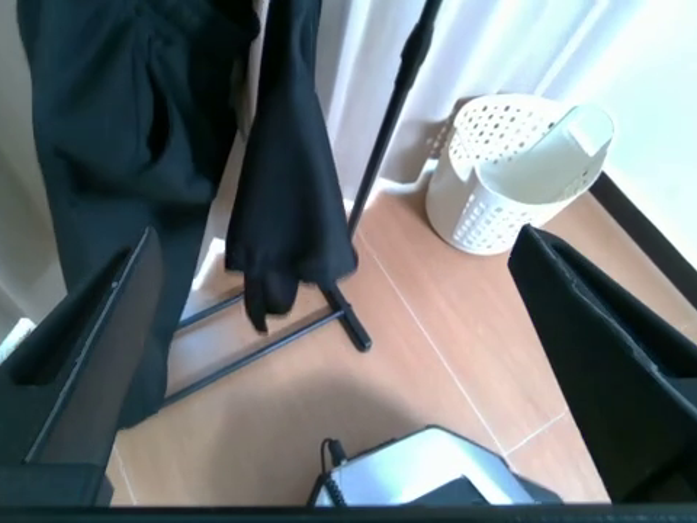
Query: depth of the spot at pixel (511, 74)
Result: about 127.4 centimetres
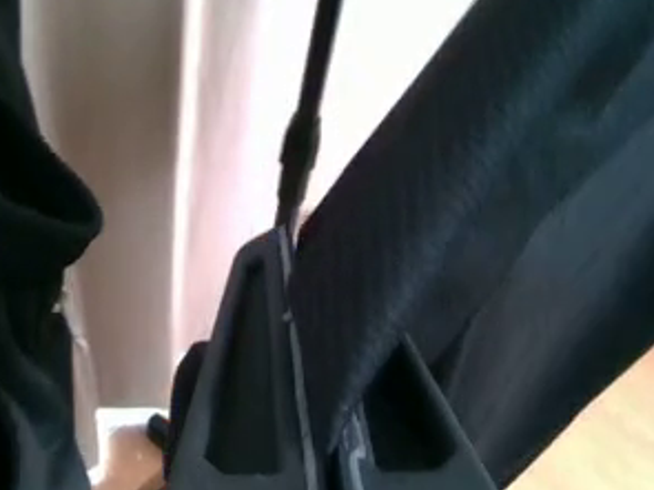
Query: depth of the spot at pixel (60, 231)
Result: about 29.2 centimetres
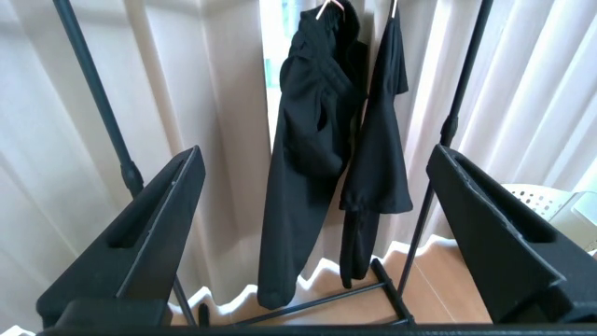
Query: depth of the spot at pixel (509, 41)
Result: about 81.6 centimetres
